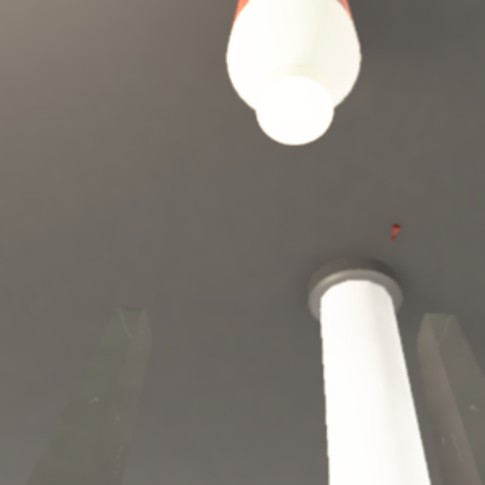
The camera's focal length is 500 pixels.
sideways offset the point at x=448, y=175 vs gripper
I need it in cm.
Maybe 13.3cm right.
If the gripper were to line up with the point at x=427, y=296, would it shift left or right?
Right.
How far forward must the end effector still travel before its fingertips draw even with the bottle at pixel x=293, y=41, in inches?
5.0in from the fingertips.
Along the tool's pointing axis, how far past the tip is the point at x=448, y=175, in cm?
Looks like 25.5cm.
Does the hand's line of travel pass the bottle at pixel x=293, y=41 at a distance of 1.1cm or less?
Nope.
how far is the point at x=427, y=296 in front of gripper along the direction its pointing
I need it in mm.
About 253mm along the axis.
